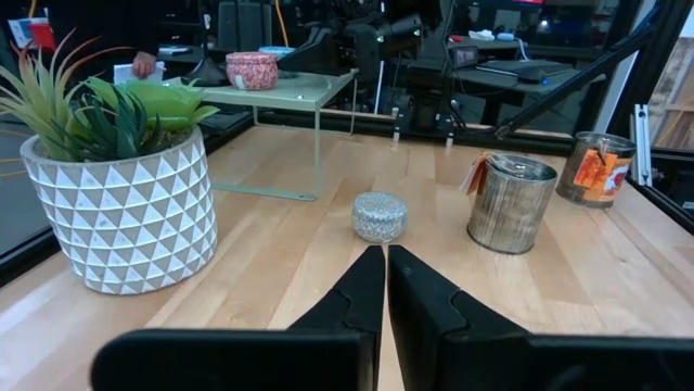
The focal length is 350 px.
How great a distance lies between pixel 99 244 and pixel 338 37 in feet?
1.12

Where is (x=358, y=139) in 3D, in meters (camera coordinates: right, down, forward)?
(0.016, -0.120, 0.702)

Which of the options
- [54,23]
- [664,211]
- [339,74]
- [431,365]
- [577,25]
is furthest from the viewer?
[577,25]

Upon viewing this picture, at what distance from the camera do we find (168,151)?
269mm

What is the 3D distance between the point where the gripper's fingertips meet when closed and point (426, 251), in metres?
0.28

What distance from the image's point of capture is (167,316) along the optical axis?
280 millimetres

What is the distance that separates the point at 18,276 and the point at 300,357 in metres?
0.41

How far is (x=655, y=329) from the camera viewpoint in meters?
0.29

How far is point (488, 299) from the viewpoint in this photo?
12.49 inches

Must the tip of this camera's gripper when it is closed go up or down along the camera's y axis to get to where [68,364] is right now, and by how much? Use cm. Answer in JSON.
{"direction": "down", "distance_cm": 9.4}

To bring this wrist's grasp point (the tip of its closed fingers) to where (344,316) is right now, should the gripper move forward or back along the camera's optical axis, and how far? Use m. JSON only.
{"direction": "back", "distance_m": 0.047}

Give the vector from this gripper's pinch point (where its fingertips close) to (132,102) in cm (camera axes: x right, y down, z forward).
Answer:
(-16.7, -8.9, 14.1)

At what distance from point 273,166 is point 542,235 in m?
0.40

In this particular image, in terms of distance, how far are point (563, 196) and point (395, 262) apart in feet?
1.71

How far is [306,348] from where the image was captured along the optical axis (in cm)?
3.5

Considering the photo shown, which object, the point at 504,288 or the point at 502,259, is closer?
the point at 504,288

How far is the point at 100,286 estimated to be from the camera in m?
0.29

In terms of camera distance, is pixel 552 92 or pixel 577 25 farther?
pixel 577 25

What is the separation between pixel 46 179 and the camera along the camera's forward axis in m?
0.25

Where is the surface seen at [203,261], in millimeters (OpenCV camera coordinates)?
(-141, 59, 335)

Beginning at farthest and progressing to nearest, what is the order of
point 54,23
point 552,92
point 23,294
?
point 54,23 → point 552,92 → point 23,294

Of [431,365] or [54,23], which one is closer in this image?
[431,365]

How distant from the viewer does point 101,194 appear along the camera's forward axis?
25.1 centimetres

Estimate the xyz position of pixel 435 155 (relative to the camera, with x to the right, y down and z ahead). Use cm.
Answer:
(15.5, -8.0, 64.0)

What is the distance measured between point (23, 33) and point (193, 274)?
2685mm

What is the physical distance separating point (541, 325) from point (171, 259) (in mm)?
320

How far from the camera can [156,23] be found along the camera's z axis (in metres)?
2.92
